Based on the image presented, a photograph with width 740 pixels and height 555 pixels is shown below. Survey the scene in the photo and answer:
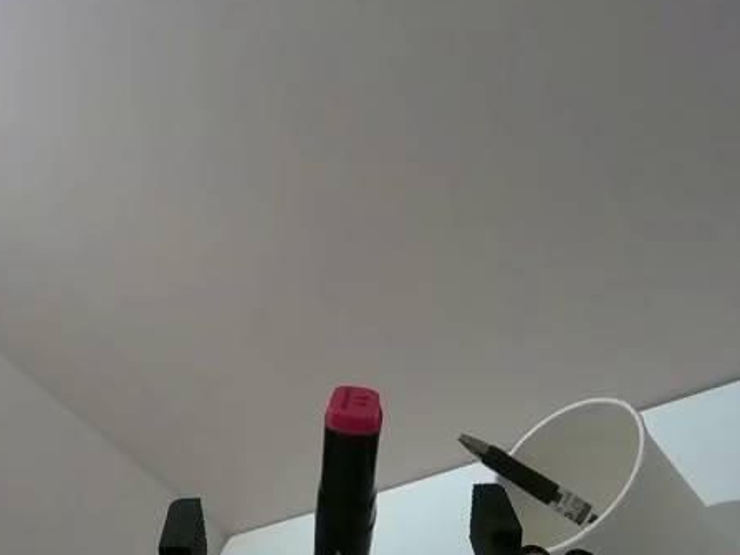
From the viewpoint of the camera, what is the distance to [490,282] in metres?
0.468

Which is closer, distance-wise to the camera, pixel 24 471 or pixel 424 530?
pixel 424 530

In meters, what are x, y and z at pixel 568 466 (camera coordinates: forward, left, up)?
(0.351, -0.106, -0.102)

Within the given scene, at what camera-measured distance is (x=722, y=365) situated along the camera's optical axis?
44.4 centimetres

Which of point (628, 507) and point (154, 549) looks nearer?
point (628, 507)

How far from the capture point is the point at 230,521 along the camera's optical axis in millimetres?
942

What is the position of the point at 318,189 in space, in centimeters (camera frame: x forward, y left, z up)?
(46.8, 3.7, 6.2)

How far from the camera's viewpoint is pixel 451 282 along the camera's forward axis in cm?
48.1

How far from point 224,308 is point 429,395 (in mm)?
203

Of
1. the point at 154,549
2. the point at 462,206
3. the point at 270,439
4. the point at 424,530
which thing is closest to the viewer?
the point at 462,206

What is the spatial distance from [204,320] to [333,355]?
135 millimetres

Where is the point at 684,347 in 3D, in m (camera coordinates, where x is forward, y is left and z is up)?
(0.446, -0.209, -0.047)

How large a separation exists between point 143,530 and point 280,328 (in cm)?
43.2

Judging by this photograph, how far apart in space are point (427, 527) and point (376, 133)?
354 millimetres

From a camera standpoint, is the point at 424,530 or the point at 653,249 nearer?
the point at 653,249

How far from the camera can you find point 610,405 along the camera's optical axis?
32.7cm

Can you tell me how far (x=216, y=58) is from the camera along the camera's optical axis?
0.424 m

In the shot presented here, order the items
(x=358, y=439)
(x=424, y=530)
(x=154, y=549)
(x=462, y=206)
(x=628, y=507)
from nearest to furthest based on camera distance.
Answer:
(x=358, y=439) → (x=628, y=507) → (x=462, y=206) → (x=424, y=530) → (x=154, y=549)

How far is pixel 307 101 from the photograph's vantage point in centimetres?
42.3

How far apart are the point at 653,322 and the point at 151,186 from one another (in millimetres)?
387

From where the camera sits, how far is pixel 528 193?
0.411m

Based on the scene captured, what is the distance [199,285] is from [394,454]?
26.1cm

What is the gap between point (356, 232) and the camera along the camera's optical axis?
0.481m
